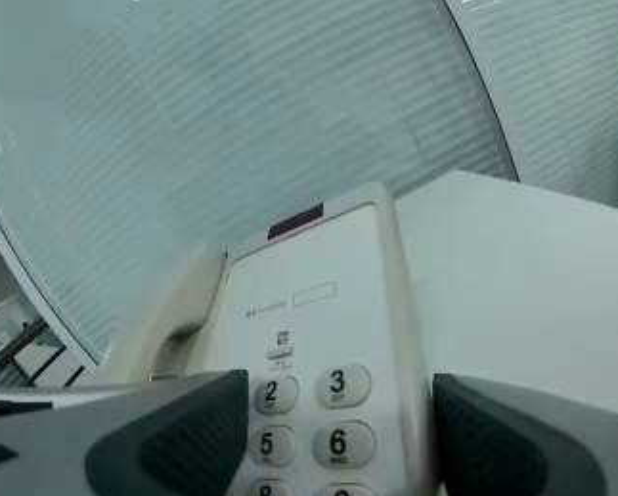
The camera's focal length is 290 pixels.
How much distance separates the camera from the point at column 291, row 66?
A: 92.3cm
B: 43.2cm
B
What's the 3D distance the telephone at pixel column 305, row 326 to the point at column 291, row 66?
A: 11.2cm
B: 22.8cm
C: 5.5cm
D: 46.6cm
D
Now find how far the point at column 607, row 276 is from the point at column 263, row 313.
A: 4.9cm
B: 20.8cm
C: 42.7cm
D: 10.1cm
B
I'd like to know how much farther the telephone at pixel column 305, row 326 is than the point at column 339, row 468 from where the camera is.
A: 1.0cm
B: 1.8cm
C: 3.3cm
C
